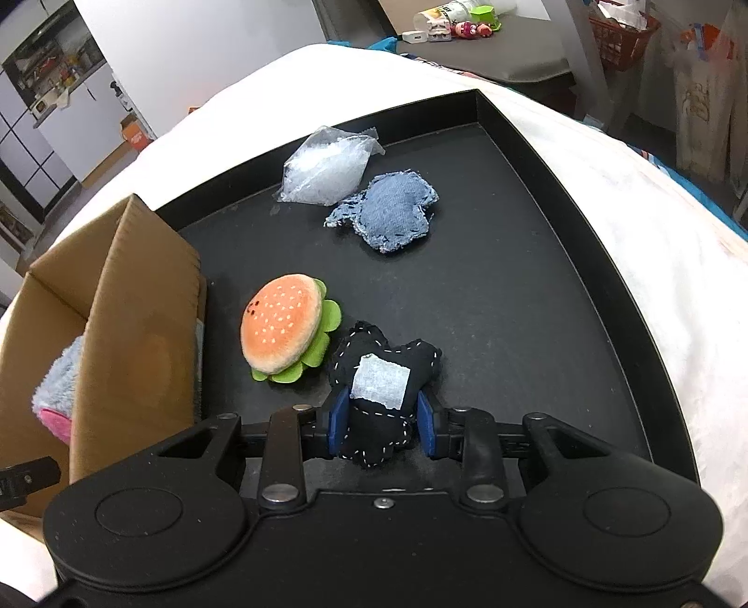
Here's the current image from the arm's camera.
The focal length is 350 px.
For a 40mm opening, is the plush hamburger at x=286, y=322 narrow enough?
no
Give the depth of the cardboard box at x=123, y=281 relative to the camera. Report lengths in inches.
About 5.3in.
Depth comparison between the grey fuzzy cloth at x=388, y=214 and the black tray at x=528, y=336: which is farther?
The grey fuzzy cloth, it's more distant.
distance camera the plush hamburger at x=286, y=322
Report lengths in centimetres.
Close to 16.5cm.
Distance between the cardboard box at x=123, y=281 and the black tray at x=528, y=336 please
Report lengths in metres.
Around 0.203m.
